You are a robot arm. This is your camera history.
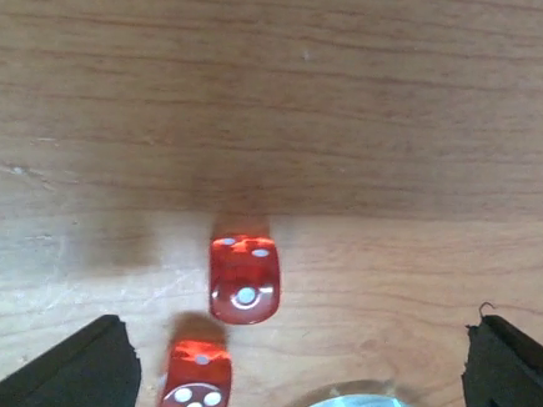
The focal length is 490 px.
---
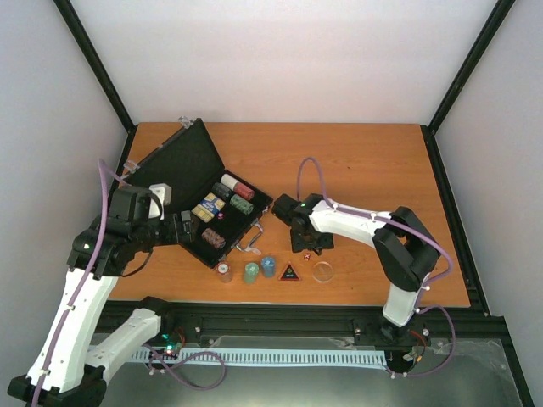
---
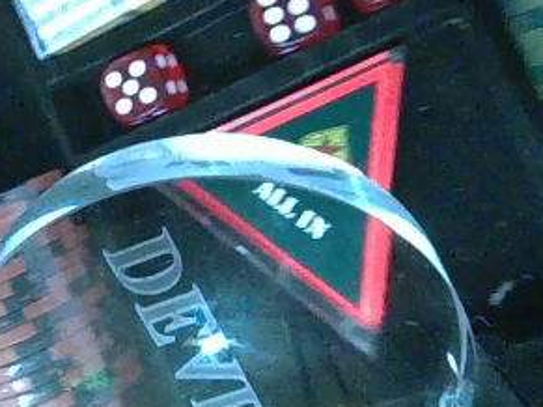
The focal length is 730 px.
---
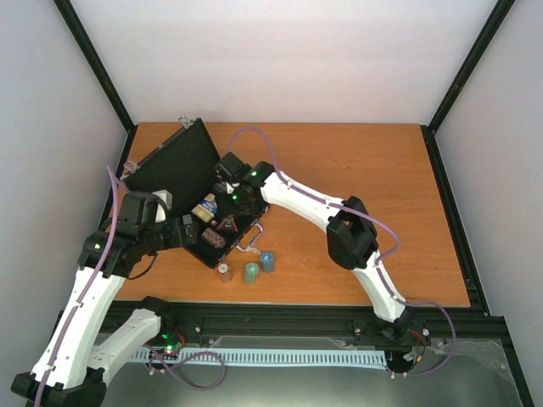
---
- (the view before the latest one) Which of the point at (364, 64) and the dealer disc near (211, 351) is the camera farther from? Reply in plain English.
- The point at (364, 64) is farther.
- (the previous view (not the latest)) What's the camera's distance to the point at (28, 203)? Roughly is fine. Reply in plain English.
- Maybe 165 mm.
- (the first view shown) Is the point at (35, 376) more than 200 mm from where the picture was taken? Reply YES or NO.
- NO
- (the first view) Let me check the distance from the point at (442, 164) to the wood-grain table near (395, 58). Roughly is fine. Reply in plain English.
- The distance is about 30 mm.
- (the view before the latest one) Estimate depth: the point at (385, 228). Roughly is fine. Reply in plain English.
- I'd say 80 mm.
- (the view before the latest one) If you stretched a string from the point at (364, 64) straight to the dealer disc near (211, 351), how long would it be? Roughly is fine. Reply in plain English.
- About 94 mm.
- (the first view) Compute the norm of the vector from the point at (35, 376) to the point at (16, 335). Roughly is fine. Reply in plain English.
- About 60 mm, straight-line.
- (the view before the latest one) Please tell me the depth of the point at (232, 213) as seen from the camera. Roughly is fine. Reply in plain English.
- Depth: 77 mm.
